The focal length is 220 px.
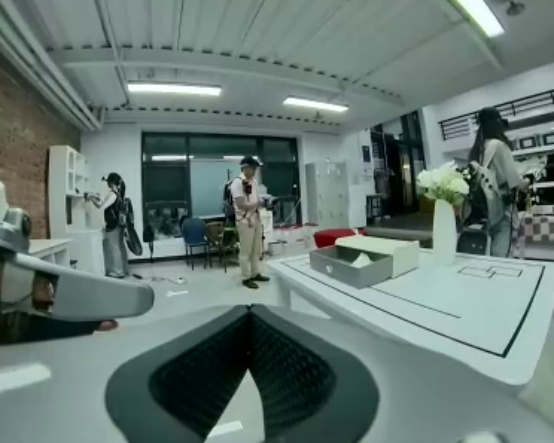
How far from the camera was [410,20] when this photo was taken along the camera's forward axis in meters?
1.656

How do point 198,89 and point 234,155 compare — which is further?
point 234,155

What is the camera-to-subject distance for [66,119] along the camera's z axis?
2.396 metres

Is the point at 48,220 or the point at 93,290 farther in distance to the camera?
the point at 48,220

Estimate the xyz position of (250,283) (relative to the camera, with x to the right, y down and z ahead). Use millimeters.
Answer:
(-298, 732, 2608)

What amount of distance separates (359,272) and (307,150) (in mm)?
4489

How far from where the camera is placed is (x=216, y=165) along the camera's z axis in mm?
4336

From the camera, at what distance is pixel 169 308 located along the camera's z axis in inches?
81.53

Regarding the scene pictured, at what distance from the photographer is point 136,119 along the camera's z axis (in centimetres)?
340.0

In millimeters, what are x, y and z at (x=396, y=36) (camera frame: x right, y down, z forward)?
(1454, -2074, 1956)

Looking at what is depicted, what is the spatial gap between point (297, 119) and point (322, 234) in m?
3.435

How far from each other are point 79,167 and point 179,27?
2482 millimetres

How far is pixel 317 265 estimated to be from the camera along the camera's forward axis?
0.714m

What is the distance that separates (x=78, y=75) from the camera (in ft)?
6.291

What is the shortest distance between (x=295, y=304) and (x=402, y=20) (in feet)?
10.325

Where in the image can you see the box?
(373, 257)

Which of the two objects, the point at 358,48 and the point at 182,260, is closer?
the point at 358,48

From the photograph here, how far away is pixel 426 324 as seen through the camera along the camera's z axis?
1.155ft
